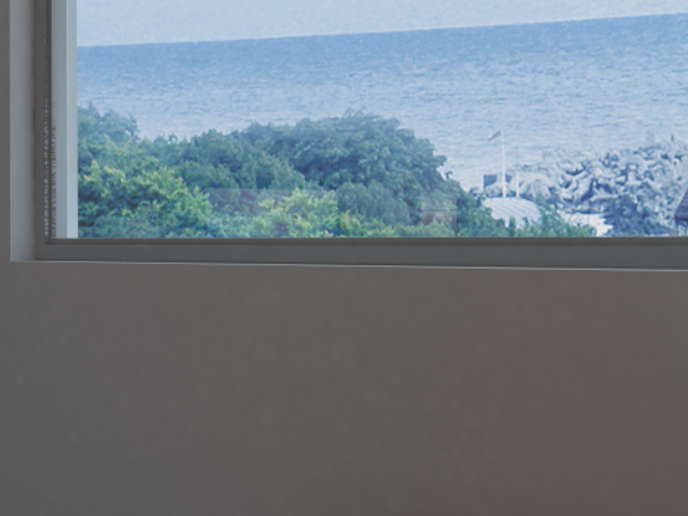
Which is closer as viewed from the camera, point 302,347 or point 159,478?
point 302,347

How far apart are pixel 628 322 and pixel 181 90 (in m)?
1.51

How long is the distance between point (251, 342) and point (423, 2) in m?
0.99

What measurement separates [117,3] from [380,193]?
3.67ft

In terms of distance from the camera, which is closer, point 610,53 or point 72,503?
point 610,53

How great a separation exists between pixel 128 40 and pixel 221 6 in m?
0.37

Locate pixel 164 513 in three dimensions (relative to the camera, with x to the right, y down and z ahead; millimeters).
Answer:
(-501, 708, 3670)

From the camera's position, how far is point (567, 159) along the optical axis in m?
3.09

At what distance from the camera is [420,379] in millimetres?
3189

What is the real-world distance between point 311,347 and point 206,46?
0.95 metres

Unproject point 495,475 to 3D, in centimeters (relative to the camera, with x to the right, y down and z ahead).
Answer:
(34, 49, 309)

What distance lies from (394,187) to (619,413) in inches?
32.3

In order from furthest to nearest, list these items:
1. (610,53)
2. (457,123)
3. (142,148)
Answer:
(142,148), (457,123), (610,53)

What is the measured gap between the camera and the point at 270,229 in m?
3.60

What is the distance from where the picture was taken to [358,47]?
3.41 meters

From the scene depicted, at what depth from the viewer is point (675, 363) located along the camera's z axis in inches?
112

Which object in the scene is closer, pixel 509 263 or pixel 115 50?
pixel 509 263

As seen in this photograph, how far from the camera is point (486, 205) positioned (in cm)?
322

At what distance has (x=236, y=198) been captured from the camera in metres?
3.66

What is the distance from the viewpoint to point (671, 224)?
2.97 metres

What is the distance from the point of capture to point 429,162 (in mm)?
3305

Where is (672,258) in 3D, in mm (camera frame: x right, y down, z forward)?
(707, -3, 2937)

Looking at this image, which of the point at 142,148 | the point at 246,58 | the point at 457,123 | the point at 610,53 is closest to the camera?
the point at 610,53
